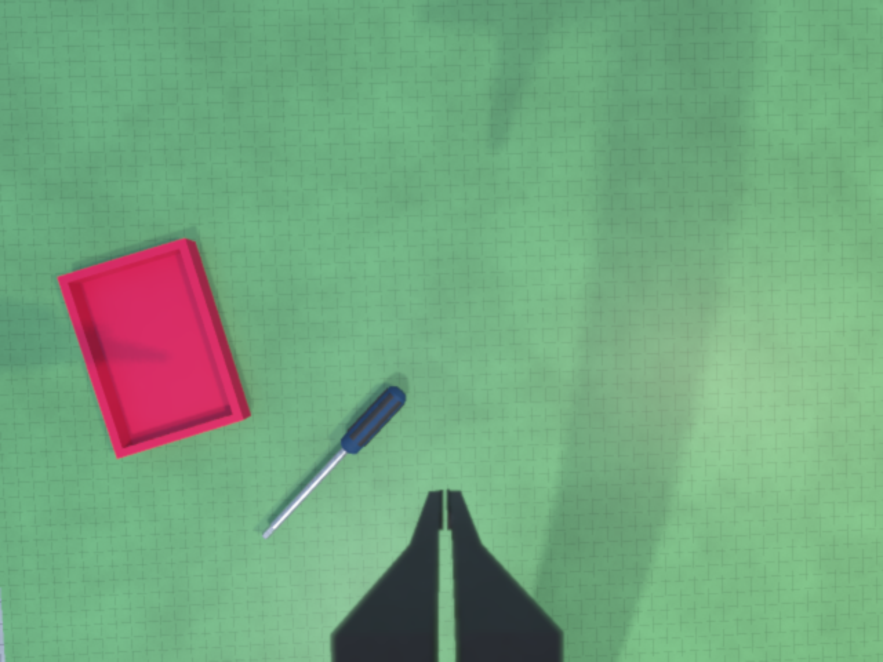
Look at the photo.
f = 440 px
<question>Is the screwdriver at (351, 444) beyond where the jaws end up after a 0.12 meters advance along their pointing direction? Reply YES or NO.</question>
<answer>YES</answer>
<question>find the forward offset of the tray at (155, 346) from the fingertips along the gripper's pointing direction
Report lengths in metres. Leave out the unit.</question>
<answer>0.184</answer>
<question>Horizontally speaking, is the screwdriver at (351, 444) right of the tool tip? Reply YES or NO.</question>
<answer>NO</answer>
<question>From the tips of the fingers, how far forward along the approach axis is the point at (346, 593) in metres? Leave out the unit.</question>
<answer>0.188</answer>
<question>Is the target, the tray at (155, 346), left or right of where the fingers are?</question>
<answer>left</answer>
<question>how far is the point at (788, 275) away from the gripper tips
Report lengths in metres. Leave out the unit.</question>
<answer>0.328</answer>
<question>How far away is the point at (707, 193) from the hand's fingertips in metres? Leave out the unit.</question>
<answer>0.306</answer>
